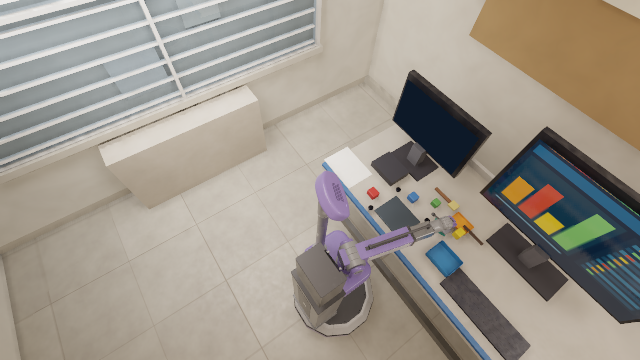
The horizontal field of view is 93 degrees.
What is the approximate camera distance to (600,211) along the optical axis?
1.40 meters

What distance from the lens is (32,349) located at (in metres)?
2.24

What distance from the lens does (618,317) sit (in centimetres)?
158.1

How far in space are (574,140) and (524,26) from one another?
88.4cm

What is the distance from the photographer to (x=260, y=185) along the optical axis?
9.933 feet

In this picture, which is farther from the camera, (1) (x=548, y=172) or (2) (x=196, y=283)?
(2) (x=196, y=283)

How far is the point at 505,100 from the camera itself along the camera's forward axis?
8.161 feet

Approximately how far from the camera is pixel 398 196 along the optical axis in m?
2.14

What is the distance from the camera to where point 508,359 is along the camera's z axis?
5.356 ft

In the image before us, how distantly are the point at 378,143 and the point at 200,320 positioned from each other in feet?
6.40

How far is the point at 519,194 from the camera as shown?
1724 millimetres

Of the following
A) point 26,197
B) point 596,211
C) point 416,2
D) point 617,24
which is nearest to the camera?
point 596,211

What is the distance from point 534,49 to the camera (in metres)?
2.10

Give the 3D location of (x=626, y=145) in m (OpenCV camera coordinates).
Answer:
(1.959, -0.220, 1.960)

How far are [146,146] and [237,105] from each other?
77.3cm

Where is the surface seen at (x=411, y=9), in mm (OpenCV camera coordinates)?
(842, -1568, 2820)

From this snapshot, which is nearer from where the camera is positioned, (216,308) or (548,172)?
(548,172)

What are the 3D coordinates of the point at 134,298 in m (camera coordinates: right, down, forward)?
(-1.479, 0.945, 2.444)

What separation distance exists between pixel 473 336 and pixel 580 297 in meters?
0.74

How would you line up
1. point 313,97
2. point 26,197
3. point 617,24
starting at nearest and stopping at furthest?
1. point 617,24
2. point 26,197
3. point 313,97

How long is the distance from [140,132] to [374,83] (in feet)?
8.48

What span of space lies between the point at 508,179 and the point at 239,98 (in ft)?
6.88

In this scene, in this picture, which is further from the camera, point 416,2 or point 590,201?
point 416,2
